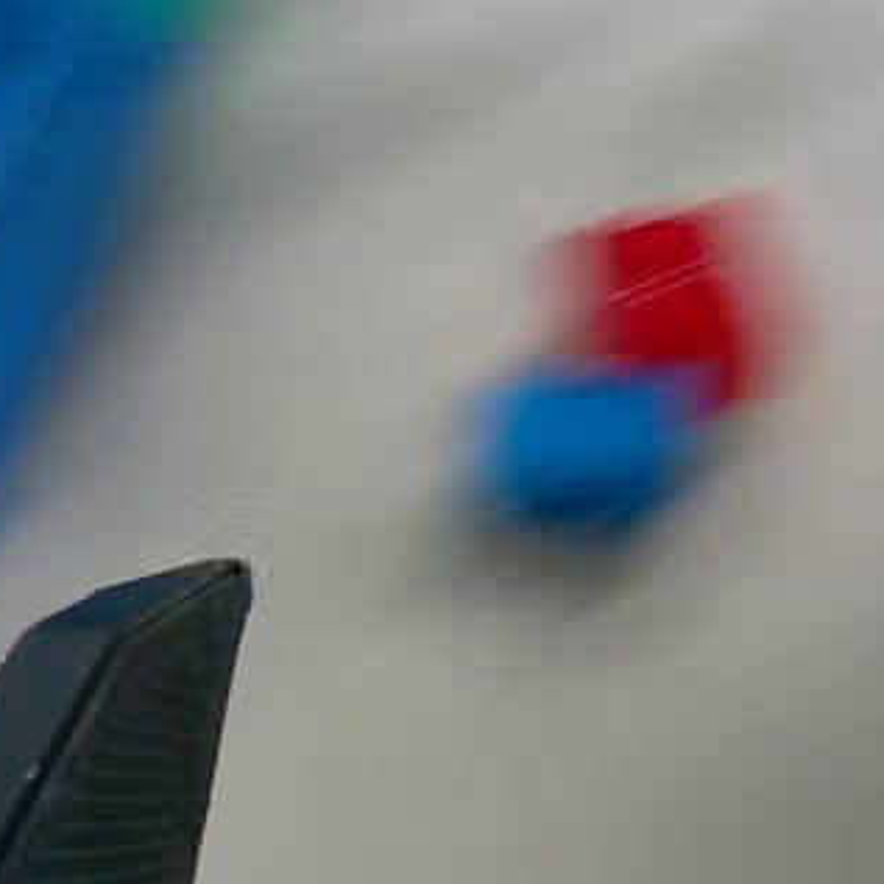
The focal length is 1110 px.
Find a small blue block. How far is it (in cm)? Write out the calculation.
Location: (587, 450)
Endpoints: (484, 443), (690, 461)
Span in the image = √((690 − 484)² + (461 − 443)²) = 207 px
Real span ≈ 3.6 cm
Depth = focal length × real span / span in the image = 1110 × 3.6 / 207 = 19.3 cm
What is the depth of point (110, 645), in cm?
7.4
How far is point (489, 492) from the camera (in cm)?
19.2
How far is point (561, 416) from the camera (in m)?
0.193
